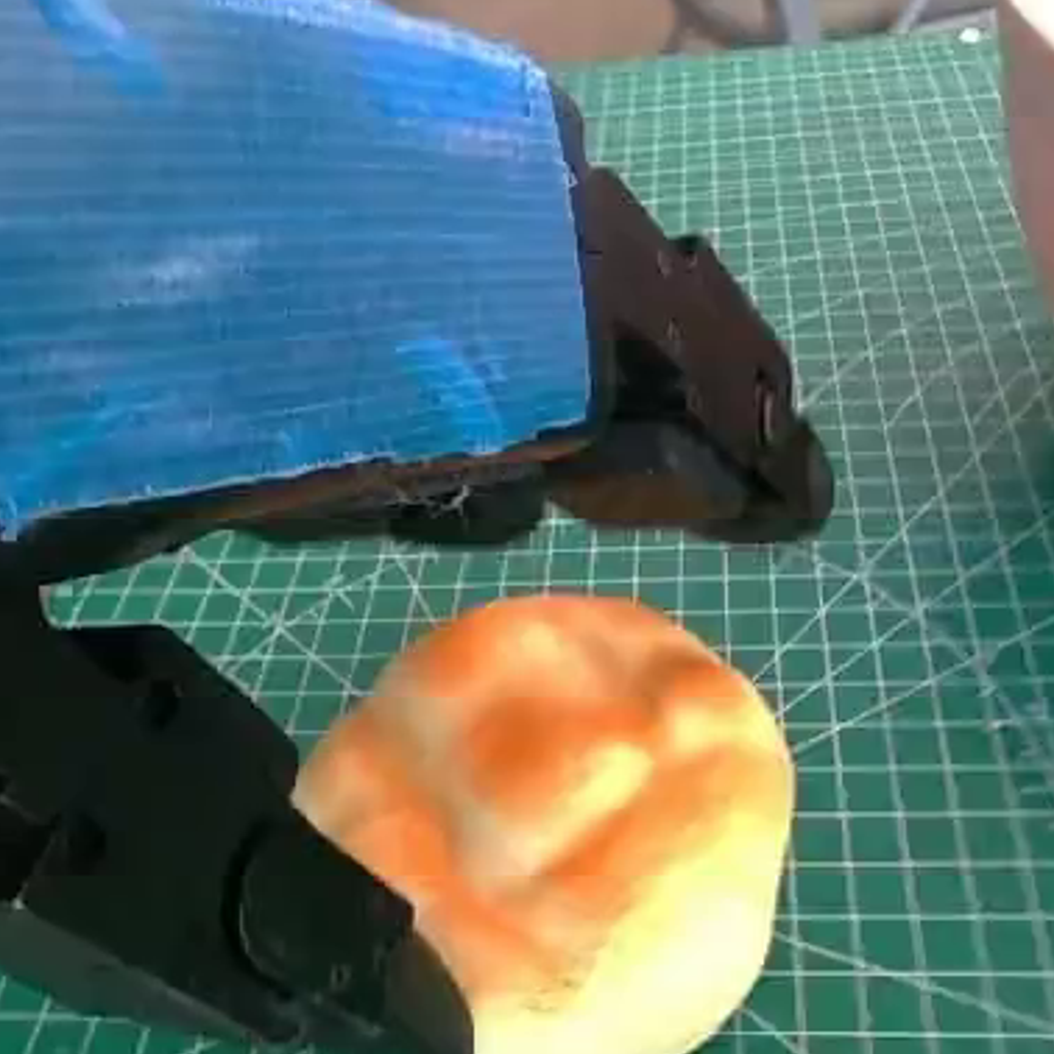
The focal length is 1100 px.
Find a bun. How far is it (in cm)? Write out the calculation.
Location: (561, 826)
Edges: (444, 623), (715, 1032)
Size in the image = sqrt((715 - 444)^2 + (1032 - 623)^2) = 491 px
Real size: about 7.2 cm
Distance = focal length * real size / size in the image = 1100 * 7.2 / 491 = 16.1 cm
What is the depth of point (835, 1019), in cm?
16.8
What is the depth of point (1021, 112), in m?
0.200
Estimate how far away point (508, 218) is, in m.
0.075
